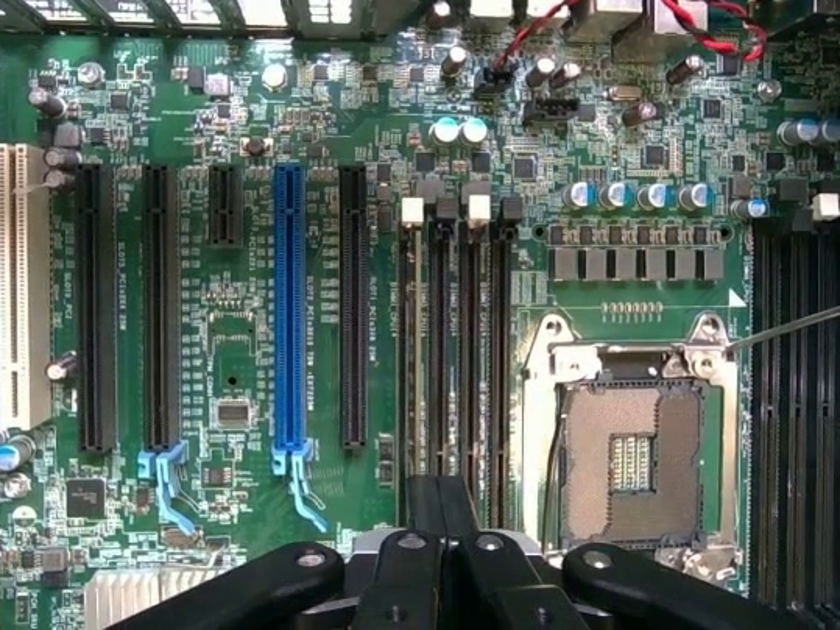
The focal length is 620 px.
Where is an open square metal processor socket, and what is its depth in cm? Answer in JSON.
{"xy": [628, 449], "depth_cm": 21.3}
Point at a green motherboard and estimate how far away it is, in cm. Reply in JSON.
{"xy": [237, 304], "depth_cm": 20.4}
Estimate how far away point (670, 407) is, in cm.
21.3
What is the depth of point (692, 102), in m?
0.214
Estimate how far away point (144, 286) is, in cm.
19.7
